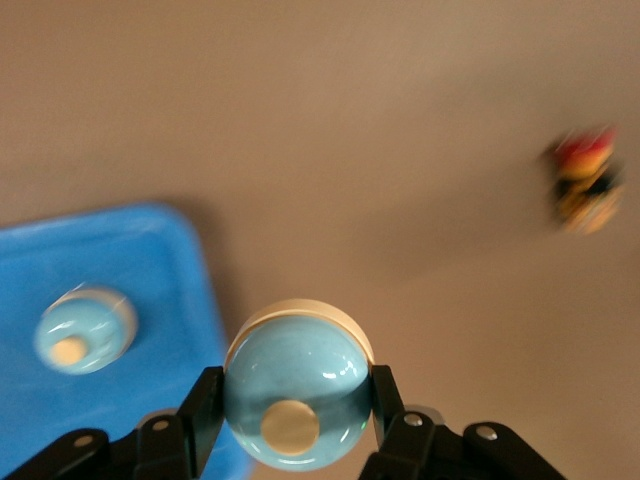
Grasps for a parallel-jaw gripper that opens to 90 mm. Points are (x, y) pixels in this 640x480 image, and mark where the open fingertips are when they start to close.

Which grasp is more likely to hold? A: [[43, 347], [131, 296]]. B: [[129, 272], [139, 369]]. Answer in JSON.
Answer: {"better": "A", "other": "slips"}

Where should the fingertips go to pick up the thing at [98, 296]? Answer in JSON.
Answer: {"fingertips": [[45, 293], [138, 356]]}

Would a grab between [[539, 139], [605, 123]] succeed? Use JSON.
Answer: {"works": false, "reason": "slips"}

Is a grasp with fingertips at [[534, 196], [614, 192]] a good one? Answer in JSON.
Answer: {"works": true}

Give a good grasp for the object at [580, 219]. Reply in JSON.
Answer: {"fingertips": [[563, 136], [570, 233]]}

